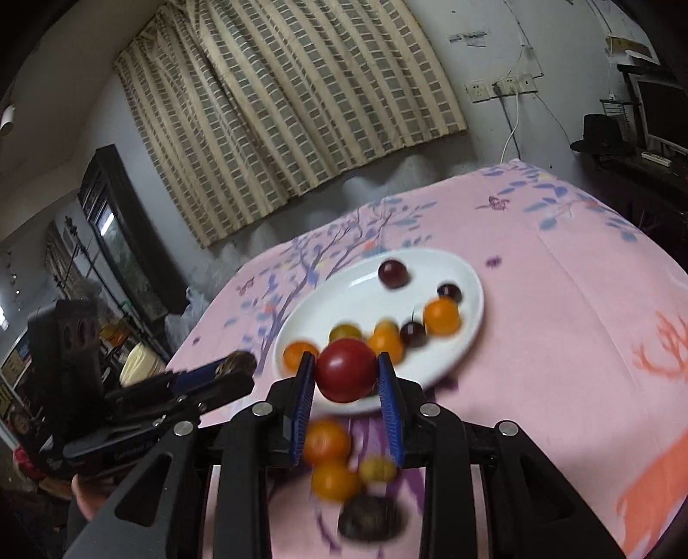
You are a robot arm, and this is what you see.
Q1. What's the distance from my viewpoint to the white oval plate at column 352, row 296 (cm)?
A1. Roughly 39 centimeters.

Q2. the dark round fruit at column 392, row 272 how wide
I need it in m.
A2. 0.04 meters wide.

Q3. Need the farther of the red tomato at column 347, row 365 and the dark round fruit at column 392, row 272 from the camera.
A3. Probably the dark round fruit.

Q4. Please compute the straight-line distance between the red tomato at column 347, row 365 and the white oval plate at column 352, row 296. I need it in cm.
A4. About 28 centimeters.

